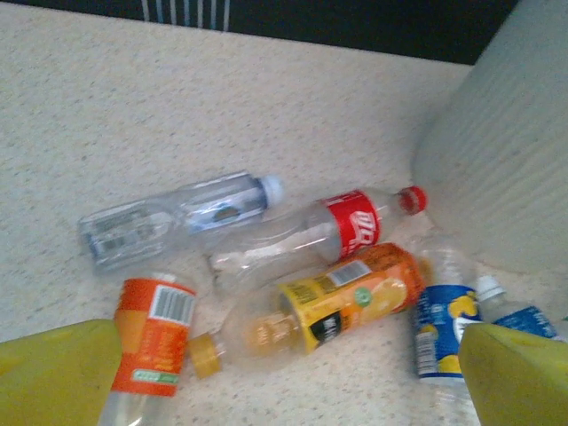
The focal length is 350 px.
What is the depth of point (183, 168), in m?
0.38
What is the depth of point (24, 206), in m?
0.32
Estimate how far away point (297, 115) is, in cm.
45.4
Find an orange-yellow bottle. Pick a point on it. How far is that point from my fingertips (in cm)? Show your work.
Where the fingertips would meet: at (288, 339), depth: about 9.3 cm
Orange-yellow bottle: at (280, 321), depth: about 26.1 cm
Forward = object depth - fingertip depth = 26.1 - 9.3 = 16.8 cm
Right of the fingertips: about -0.4 cm
Down from the fingertips: about 4.8 cm
Straight-line distance = sqrt(forward^2 + right^2 + down^2) = sqrt(16.8^2 + (-0.4)^2 + 4.8^2) = 17.5 cm
